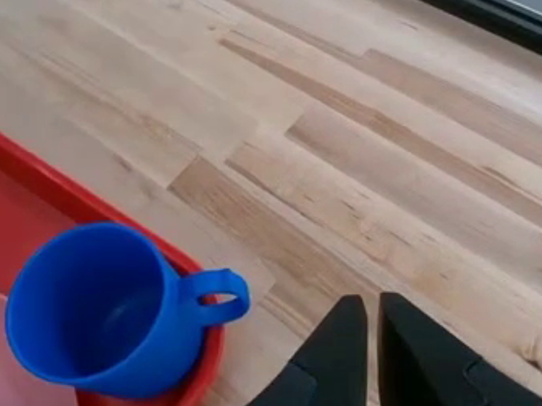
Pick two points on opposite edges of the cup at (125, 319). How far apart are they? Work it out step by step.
Actual size ~ 11.2 cm
Edges: (18, 274), (200, 352)
Apparent size = sqrt((200 - 18)**2 + (352 - 274)**2) = 198 px
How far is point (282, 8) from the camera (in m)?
0.475
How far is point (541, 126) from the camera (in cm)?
39.9
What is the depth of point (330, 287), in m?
0.357
